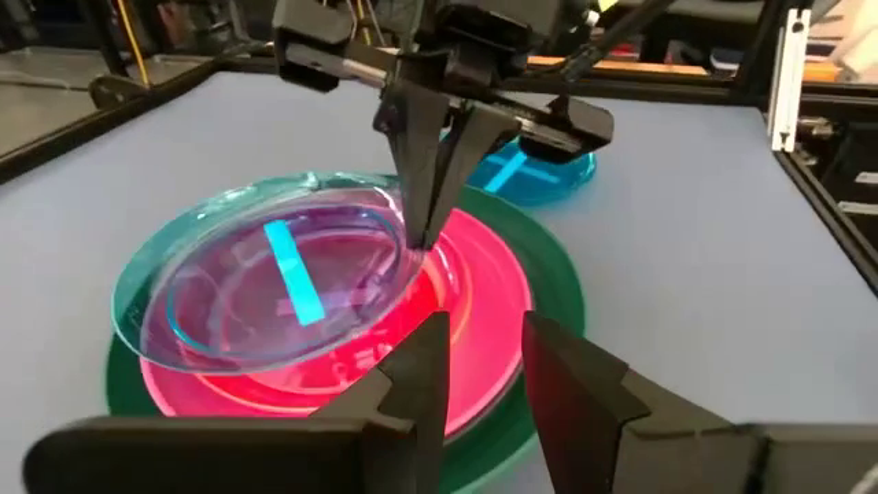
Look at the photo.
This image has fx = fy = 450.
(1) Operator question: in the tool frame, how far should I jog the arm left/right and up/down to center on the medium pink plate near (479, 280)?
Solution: right 0.009 meters; down 0.041 meters
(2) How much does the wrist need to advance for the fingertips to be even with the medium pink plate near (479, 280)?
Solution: roughly 0.124 meters
